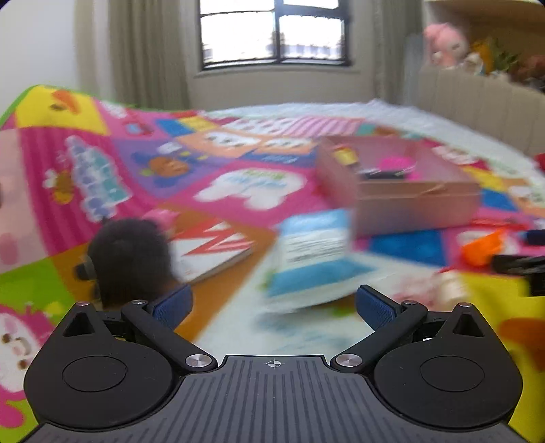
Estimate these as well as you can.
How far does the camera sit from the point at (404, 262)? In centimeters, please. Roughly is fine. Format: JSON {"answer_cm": 24}
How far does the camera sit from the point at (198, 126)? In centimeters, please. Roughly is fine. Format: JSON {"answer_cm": 67}
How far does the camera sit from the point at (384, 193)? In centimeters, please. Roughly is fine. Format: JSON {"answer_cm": 25}
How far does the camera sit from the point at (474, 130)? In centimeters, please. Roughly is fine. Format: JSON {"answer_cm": 101}
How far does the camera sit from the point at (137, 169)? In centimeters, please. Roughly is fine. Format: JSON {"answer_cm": 40}
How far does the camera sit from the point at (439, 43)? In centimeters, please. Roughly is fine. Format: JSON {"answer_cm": 109}
